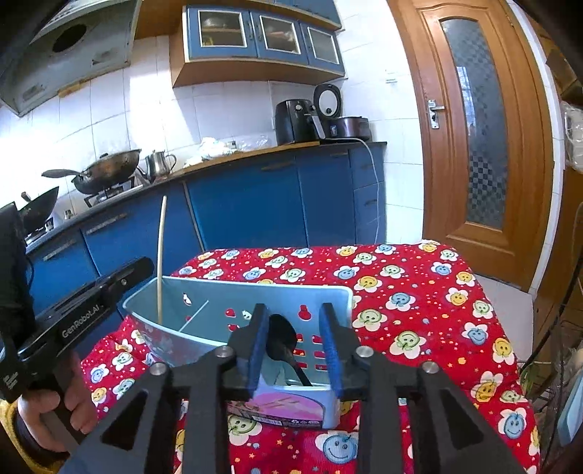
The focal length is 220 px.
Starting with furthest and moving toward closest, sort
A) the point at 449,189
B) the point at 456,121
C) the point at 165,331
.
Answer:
the point at 449,189 > the point at 456,121 > the point at 165,331

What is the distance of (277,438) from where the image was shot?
13.8cm

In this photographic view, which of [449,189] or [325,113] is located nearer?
[449,189]

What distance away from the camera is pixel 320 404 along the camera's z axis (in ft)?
0.41

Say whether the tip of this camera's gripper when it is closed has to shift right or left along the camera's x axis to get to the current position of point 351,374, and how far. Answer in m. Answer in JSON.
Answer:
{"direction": "right", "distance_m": 0.020}

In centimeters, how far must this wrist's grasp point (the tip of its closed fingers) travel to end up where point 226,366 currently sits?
6.4

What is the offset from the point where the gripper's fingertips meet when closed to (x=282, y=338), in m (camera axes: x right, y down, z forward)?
(-0.009, 0.031, 0.039)

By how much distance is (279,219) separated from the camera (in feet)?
3.01

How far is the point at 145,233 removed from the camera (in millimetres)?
590

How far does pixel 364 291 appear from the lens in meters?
0.29

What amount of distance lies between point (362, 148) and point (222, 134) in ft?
2.68

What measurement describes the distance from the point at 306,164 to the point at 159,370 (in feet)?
3.19

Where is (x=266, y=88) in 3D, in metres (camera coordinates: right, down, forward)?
(-0.172, -1.084, 1.171)

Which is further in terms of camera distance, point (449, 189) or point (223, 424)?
point (449, 189)

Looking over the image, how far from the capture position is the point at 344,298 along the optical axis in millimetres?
145

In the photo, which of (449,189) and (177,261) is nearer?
(177,261)

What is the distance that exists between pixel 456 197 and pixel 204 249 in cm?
134.3

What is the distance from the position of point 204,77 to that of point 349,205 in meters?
1.10

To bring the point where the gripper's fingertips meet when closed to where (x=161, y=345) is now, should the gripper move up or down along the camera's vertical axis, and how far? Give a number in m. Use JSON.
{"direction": "down", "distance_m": 0.036}

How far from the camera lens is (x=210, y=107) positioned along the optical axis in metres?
1.02

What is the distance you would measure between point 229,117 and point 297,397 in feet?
4.53

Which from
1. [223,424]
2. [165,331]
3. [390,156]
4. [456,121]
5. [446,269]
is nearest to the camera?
[223,424]

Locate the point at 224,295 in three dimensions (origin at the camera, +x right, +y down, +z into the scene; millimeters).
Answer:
(-58, 36, 184)

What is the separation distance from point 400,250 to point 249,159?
0.61m

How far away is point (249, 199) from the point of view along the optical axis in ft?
2.63

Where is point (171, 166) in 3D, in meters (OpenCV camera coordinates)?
(-0.595, -0.430, 0.925)

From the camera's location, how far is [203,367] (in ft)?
0.22
